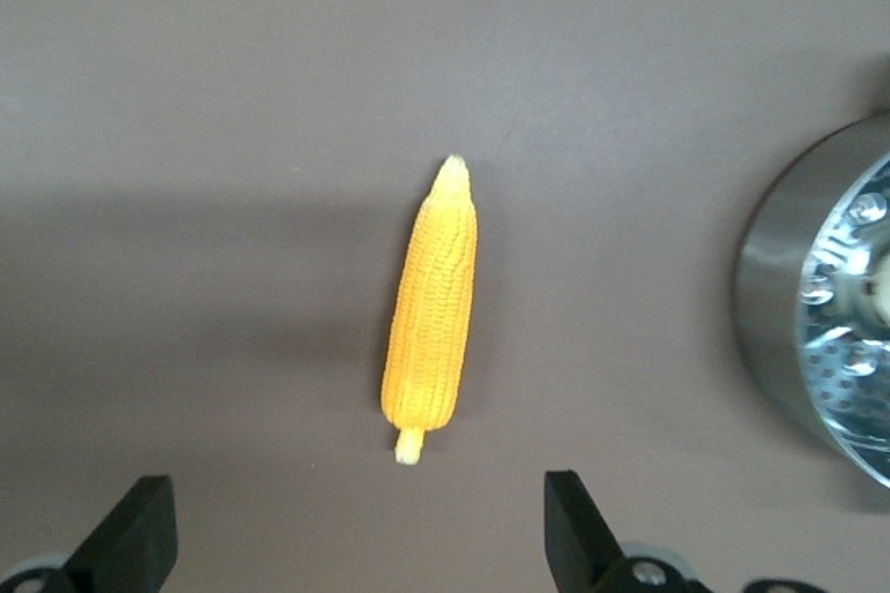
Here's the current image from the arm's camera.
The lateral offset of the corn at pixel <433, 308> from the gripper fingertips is 32 millimeters to the right.
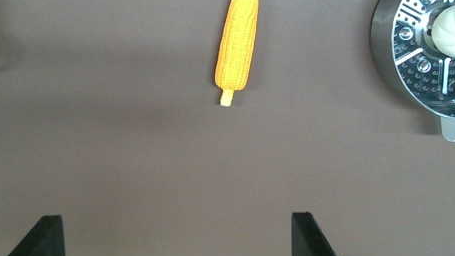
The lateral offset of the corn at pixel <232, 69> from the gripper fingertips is 56 millimeters to the right.
